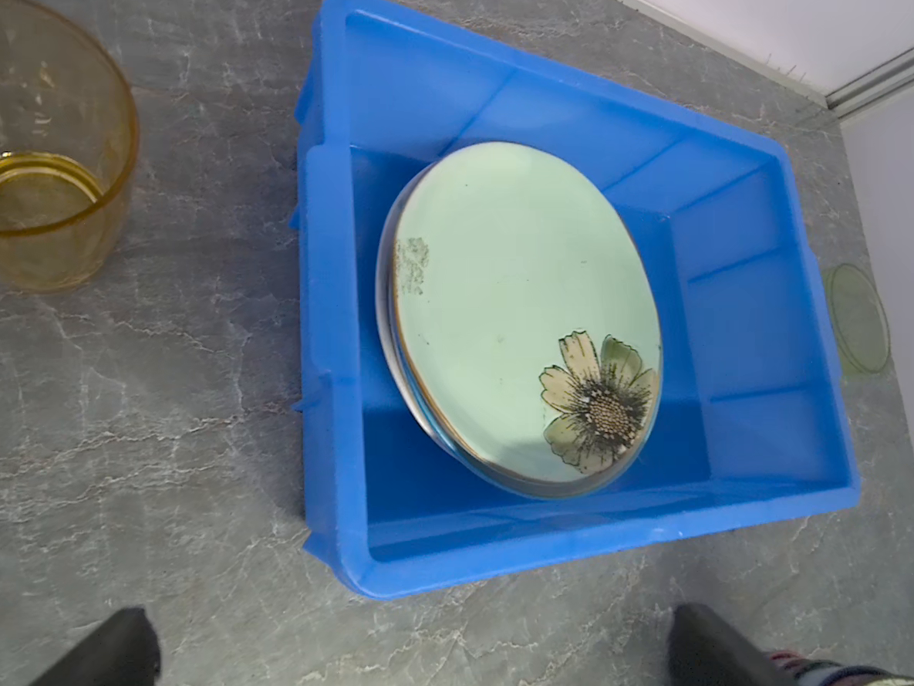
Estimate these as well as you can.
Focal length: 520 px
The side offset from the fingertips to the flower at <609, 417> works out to 5.3 in to the right.
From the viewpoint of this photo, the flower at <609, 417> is 13.0 in away.
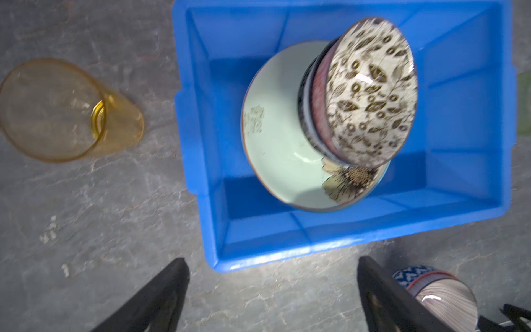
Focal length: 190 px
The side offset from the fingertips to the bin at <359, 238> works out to 3.9 in to the right.
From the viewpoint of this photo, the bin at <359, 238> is 8.0 in away.
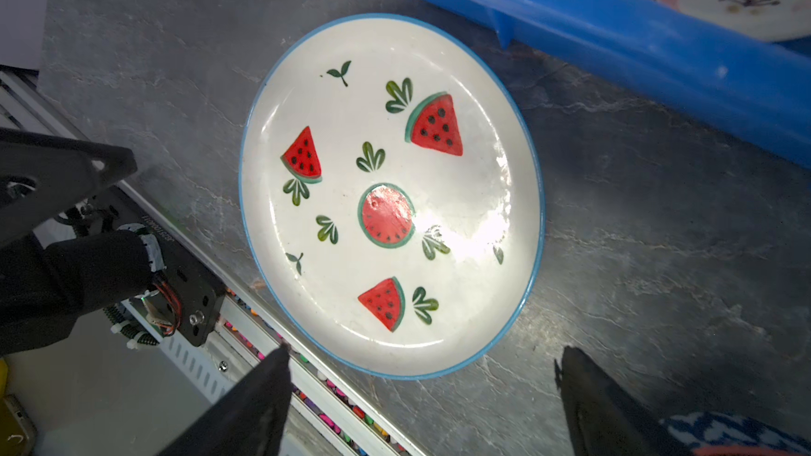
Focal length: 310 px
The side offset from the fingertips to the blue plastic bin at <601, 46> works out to 2.0 in to the right.
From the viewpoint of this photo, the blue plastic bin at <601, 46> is 3.5 in away.
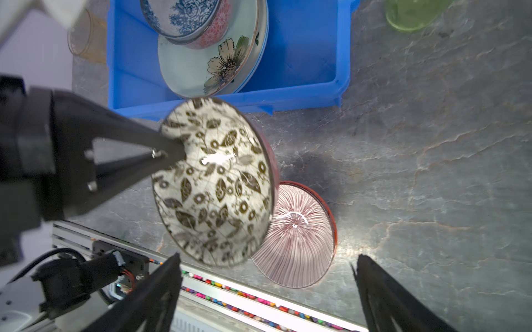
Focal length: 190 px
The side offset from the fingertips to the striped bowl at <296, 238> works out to 1.5 in to the right.
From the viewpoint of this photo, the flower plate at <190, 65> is 12.4 in away.
